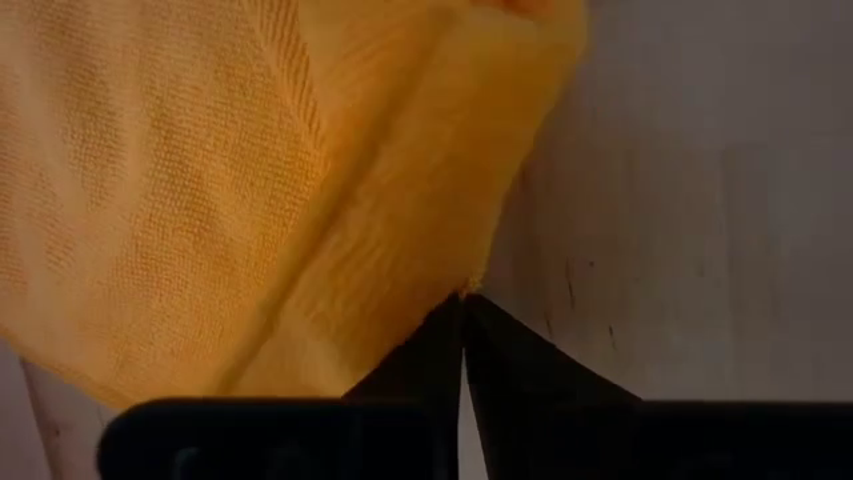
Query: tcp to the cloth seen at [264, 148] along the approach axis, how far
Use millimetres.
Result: 23 millimetres
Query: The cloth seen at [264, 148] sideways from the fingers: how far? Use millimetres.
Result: left by 56 millimetres
